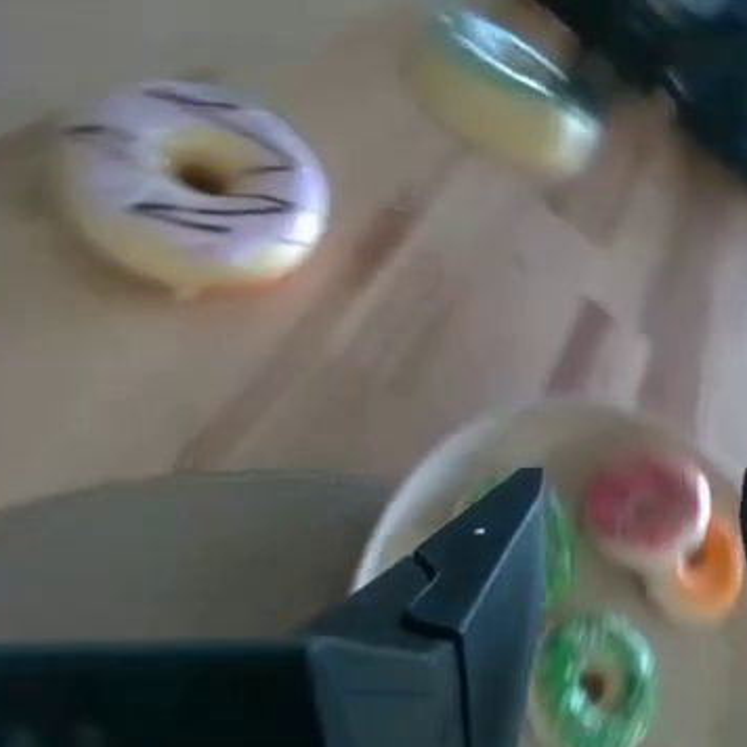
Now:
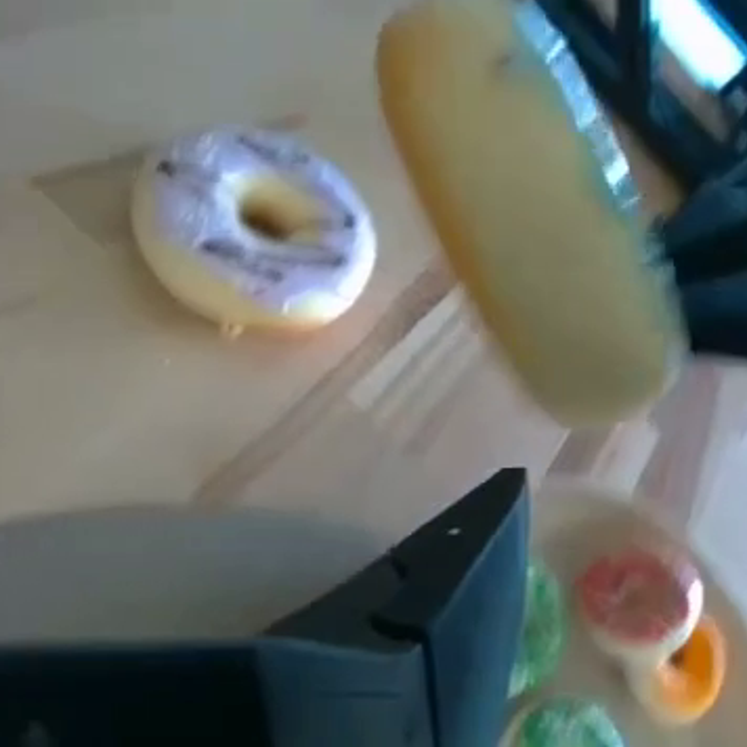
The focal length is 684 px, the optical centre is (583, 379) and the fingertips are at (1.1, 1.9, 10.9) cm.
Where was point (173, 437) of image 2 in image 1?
[148, 406]
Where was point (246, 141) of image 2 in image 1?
[162, 96]
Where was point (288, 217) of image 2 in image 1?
[223, 168]
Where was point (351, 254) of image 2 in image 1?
[300, 199]
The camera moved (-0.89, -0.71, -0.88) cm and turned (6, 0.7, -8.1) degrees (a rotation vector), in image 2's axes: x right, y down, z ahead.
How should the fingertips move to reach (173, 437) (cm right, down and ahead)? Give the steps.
In image 1: (148, 406)
Lens distortion: small
With the camera's turn undone = (148, 406) rotated by (-6, -0.7, 8.1) degrees = (129, 415)
Shift in x = 129 - 173 = -44 px
Pixels from centre = 129 - 583 = -454 px
Depth = (focal length × move right - pixels from centre × move ahead) / shift = (684 × (-0.89) - (-454) × (-0.88)) / (-44) = (-608.76 - 399.52) / (-44) = -1008.28 / (-44) = 22.9 cm
Right of the camera = (x - centre x) × depth / focal length = (173 - 583) × 22.9 / 684 = -13.7 cm
Down from the camera = (y - centre y) × depth / focal length = (437 - 379) × 22.9 / 684 = 1.9 cm
Offset = (right, down, depth) - fingertips = (-13.7, 1.9, 22.9) - (1.1, 1.9, 10.9) = (-14.8, 0.0, 12.0) cm
If I closed now, would that point be between the fingertips? no
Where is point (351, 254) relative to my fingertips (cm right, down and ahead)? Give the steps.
In image 1: (300, 199)
Lens distortion: small
With the camera's turn undone = (300, 199) rotated by (-6, -0.7, 8.1) degrees = (320, 235)
Shift in x = 320 - 351 = -31 px
Pixels from centre = 320 - 583 = -263 px
Depth = (focal length × move right - pixels from centre × move ahead) / shift = (684 × (-0.89) - (-263) × (-0.88)) / (-31) = (-608.76 - 231.44) / (-31) = -840.2 / (-31) = 27.1 cm
Right of the camera = (x - centre x) × depth / focal length = (351 - 583) × 27.1 / 684 = -9.2 cm
Down from the camera = (y - centre y) × depth / focal length = (254 - 379) × 27.1 / 684 = -5.0 cm
Offset = (right, down, depth) - fingertips = (-9.2, -5.0, 27.1) - (1.1, 1.9, 10.9) = (-10.3, -6.9, 16.2) cm
If I closed now, would that point be between the fingertips? no
